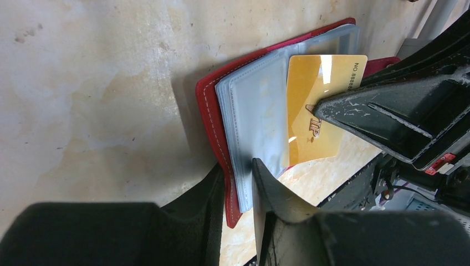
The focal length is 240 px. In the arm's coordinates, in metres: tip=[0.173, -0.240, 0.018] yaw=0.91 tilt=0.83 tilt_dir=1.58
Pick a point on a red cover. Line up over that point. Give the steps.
Red cover: at (209, 113)
Where the gripper would land: (238, 164)
Error right in the picture: about -0.022 m
Error up in the picture: about 0.038 m
Picture right, in the arm's axes = (cos(yaw), sin(yaw)) = (cos(0.91), sin(0.91)) = (0.614, 0.790)
Picture up, in the arm's axes = (-sin(yaw), cos(yaw)) = (-0.790, 0.614)
Move = error right * picture right + error up * picture up = -0.022 * (0.614, 0.790) + 0.038 * (-0.790, 0.614) = (-0.044, 0.006) m
New position = tip + move = (0.173, -0.240) + (-0.044, 0.006) = (0.129, -0.234) m
Length of the move = sqrt((-0.044)^2 + 0.006^2) = 0.044 m
Lined up to begin with (within 0.02 m)? 0.044 >= 0.02, so no
